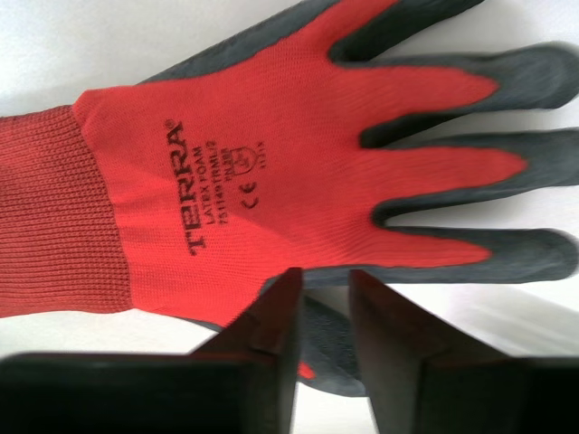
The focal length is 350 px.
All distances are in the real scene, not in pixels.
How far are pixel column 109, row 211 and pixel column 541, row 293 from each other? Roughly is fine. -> 18 cm.
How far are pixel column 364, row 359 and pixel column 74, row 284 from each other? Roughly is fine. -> 11 cm.
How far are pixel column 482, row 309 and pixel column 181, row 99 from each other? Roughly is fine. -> 15 cm.
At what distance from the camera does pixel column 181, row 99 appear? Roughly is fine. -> 12 cm.
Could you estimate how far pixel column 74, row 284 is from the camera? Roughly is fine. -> 13 cm.
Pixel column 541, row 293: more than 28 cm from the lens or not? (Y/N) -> N.
